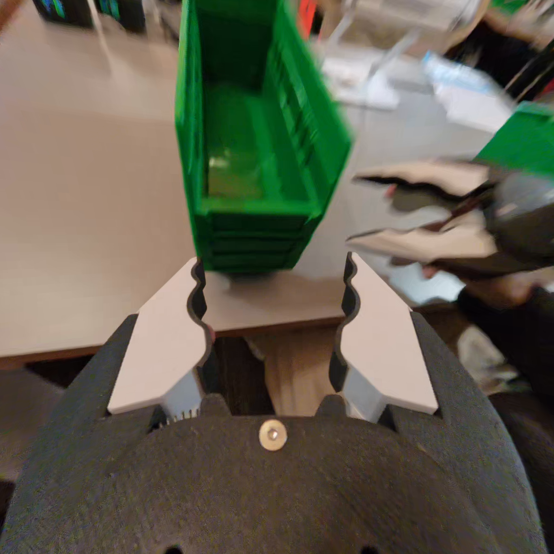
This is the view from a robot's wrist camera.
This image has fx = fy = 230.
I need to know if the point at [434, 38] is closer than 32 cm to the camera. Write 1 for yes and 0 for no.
0
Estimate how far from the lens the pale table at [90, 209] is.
Approx. 26 cm.
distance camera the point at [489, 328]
Approx. 27 cm.
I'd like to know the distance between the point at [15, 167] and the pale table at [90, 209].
Approx. 10 cm.
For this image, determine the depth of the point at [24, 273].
Approx. 22 cm.
